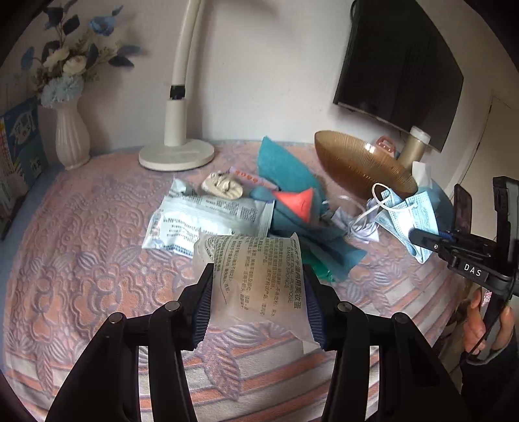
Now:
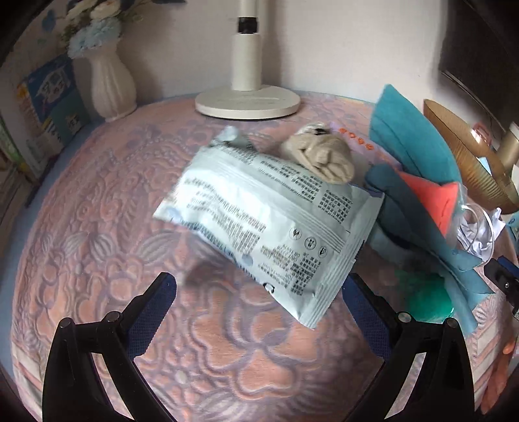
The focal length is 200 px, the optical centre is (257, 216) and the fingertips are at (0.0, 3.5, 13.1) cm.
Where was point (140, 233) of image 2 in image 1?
[114, 249]
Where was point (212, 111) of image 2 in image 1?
[151, 165]
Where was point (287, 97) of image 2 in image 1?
[205, 149]
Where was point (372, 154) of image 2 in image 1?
[256, 184]
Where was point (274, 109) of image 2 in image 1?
[195, 160]
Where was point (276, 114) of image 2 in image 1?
[196, 164]
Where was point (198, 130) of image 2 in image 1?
[143, 180]
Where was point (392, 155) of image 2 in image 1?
[271, 181]
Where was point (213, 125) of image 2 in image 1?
[153, 176]
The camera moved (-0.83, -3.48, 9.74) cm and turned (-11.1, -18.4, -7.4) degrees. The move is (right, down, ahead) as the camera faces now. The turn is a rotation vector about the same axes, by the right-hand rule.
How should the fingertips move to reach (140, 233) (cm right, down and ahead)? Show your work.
Same point in image 1: (114, 249)
Lens distortion: too large to triangulate
Depth ≈ 13.7 cm
Right of the camera ≈ -9.2 cm
Down from the camera ≈ 1.3 cm
From the fingertips = (right, down, depth) − fingertips = (-9.2, 1.3, 13.7) − (0.0, 3.5, 13.1) = (-9.2, -2.2, 0.6) cm
Would closing now pinch that exact spot? no
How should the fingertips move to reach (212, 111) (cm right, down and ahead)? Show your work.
Same point in image 1: (151, 165)
Lens distortion: too large to triangulate
Depth ≈ 22.2 cm
Right of the camera ≈ -5.6 cm
Down from the camera ≈ -13.2 cm
From the fingertips = (right, down, depth) − fingertips = (-5.6, -13.2, 22.2) − (0.0, 3.5, 13.1) = (-5.6, -16.7, 9.1) cm
Would closing now pinch that exact spot? no
